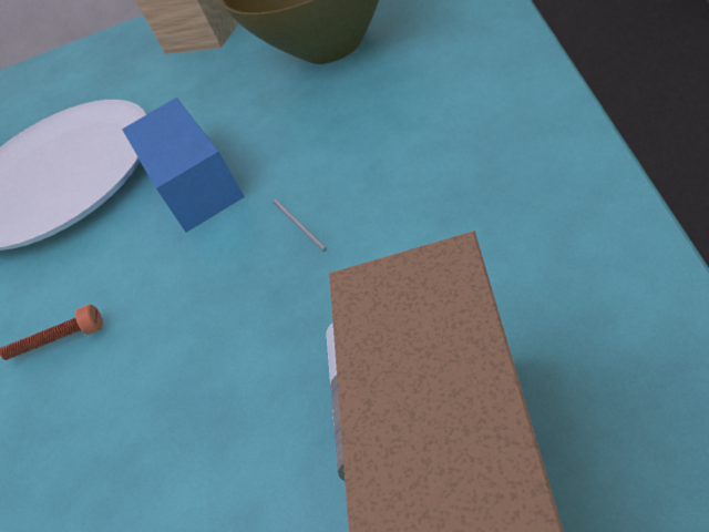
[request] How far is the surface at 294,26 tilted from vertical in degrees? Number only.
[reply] 22
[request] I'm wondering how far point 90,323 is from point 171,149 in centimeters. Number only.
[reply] 11
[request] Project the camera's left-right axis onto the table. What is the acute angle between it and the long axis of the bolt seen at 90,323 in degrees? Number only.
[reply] 12
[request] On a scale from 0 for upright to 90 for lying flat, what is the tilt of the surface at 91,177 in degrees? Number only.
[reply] 90
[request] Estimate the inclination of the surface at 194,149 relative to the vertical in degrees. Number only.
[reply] 90
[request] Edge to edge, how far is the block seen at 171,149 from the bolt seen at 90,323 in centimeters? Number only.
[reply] 7
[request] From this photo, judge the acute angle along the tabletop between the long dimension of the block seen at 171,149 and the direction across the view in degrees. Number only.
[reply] 61
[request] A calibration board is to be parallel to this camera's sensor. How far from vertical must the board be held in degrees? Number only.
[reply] 43
